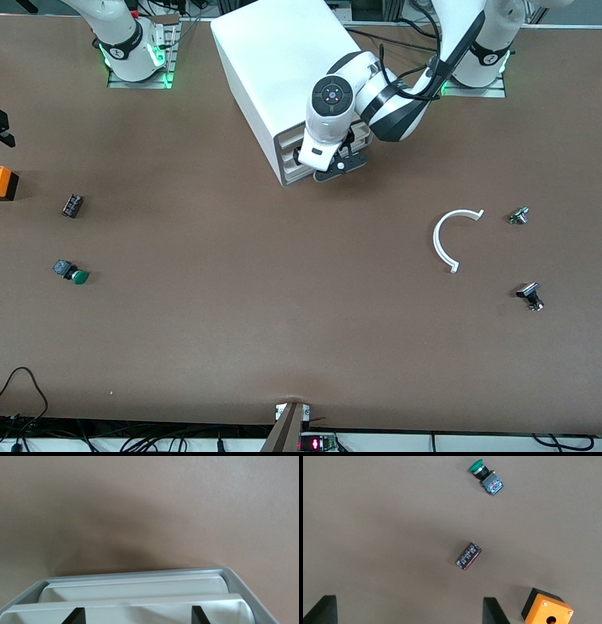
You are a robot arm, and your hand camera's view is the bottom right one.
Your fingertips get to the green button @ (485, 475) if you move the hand 13.7 cm to the right, 9.5 cm up and 38.9 cm forward.
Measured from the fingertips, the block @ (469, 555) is 41.8 cm away.
